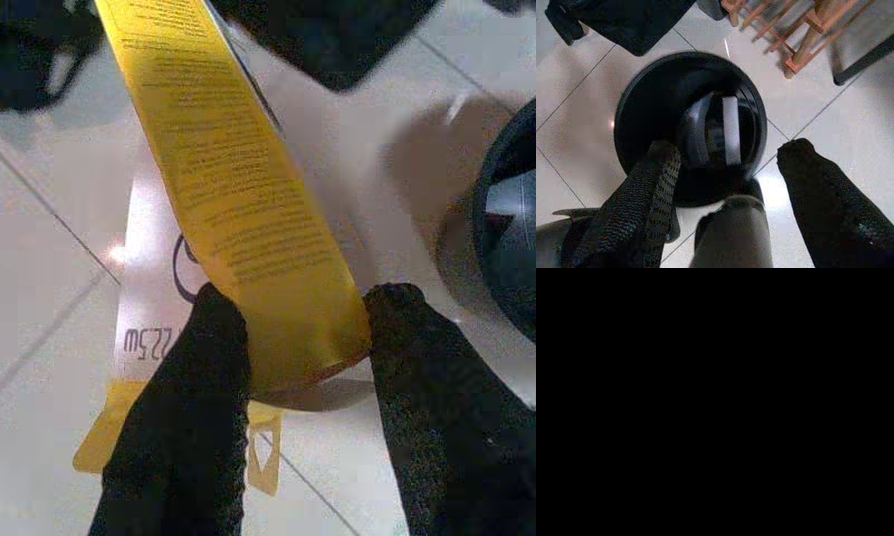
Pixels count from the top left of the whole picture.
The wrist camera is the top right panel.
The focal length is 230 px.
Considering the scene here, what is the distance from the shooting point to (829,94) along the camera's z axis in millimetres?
554

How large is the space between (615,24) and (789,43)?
435mm

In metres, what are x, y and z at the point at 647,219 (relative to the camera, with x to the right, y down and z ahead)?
(-0.018, 0.024, 0.061)

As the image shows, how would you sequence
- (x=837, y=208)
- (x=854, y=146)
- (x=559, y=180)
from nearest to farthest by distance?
(x=837, y=208)
(x=854, y=146)
(x=559, y=180)

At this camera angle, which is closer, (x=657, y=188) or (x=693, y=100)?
(x=657, y=188)

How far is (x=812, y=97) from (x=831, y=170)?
1.775 ft

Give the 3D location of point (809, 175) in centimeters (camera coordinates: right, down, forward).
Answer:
(3.1, 1.4, 7.4)

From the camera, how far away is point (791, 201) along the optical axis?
3.75 inches

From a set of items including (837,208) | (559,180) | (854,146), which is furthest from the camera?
(559,180)

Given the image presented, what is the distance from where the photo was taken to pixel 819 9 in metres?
0.367

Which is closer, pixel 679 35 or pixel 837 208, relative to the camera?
pixel 837 208

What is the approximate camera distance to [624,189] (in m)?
0.066

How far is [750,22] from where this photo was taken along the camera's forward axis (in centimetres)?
60.8

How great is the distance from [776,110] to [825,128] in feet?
0.403

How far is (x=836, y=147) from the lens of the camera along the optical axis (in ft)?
1.767

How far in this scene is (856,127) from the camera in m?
0.534

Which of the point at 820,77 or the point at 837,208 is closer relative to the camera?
the point at 837,208

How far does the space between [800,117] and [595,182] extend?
594mm

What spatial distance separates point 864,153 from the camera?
1.724 feet

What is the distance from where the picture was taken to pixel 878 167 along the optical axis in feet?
1.697

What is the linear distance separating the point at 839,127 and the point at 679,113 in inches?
15.53

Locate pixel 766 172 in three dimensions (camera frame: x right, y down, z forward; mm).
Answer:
(132, 105, 578)

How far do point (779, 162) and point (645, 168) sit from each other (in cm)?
6.3
